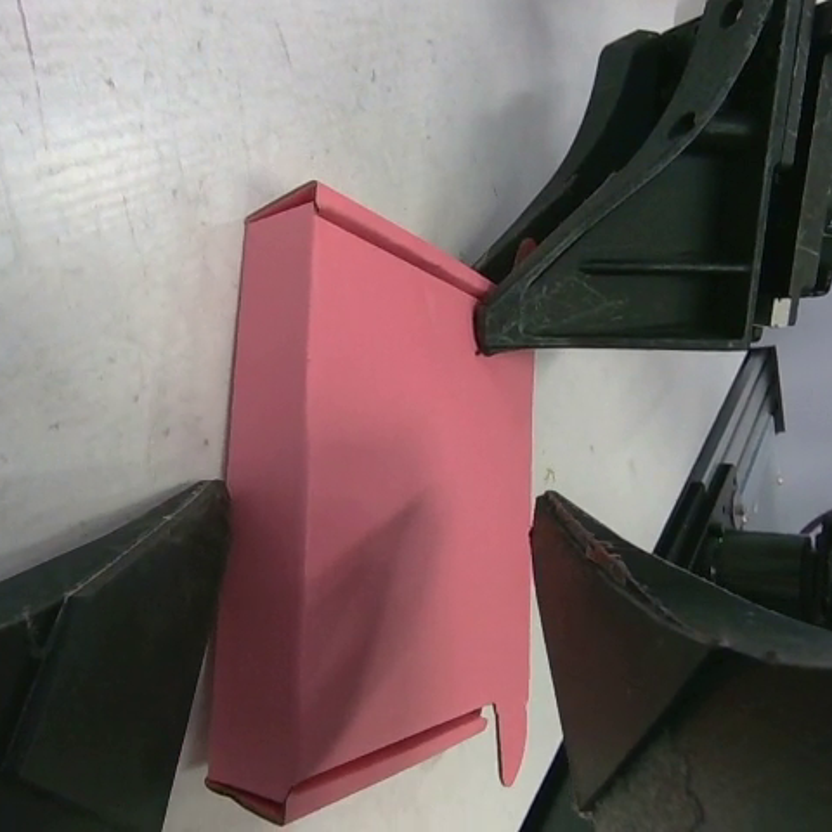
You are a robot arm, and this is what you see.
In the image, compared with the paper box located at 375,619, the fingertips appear higher.
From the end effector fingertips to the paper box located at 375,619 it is 29 mm.
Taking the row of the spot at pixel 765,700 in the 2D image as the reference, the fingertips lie above it.
